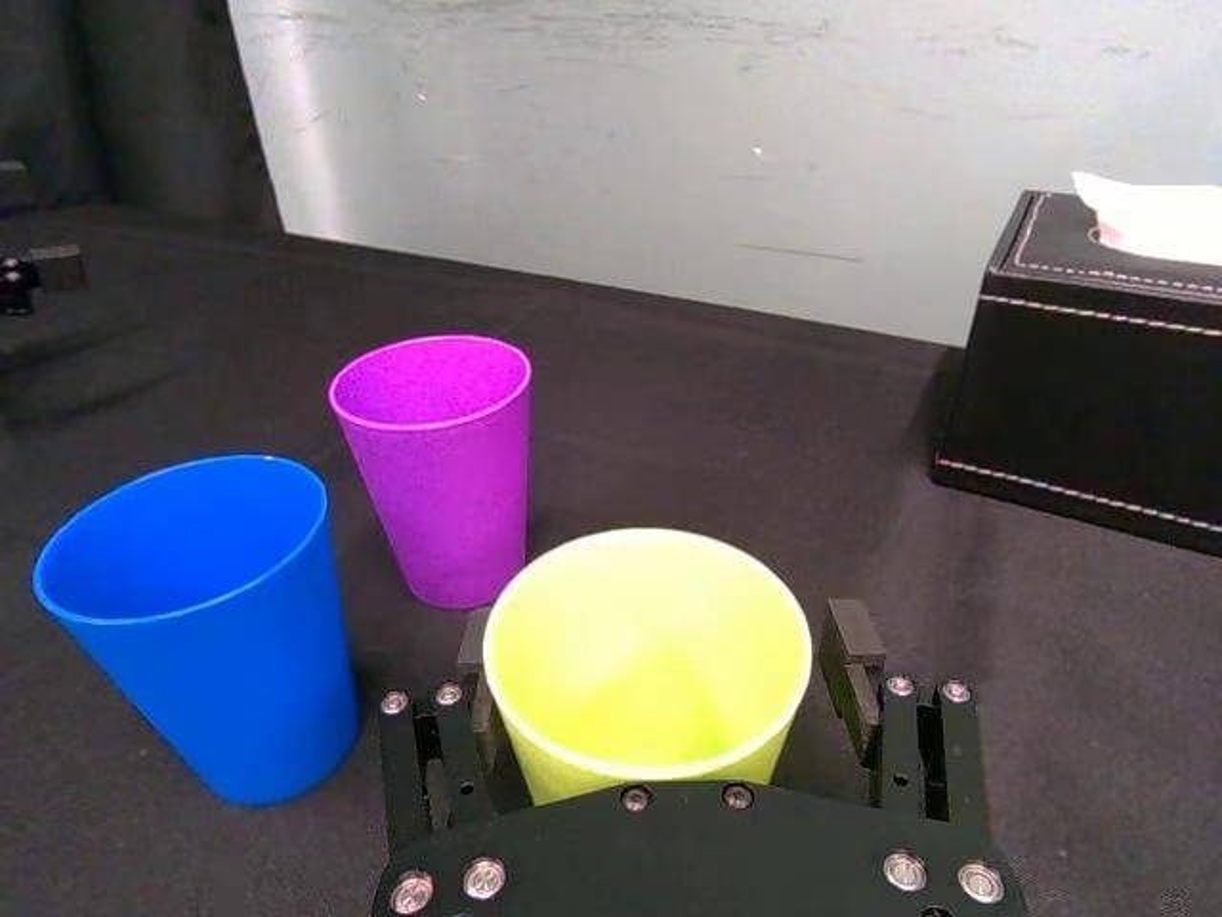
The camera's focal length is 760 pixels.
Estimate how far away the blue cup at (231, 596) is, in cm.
20.7
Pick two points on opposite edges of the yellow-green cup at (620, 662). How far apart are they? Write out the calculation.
Physical size ~ 6.8 cm
Edge pixels: (485, 675), (810, 645)
Size in pixels = sqrt((810 - 485)**2 + (675 - 645)**2) = 326 px
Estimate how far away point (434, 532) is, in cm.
23.9
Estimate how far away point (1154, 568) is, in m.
0.277
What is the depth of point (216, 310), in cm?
51.1
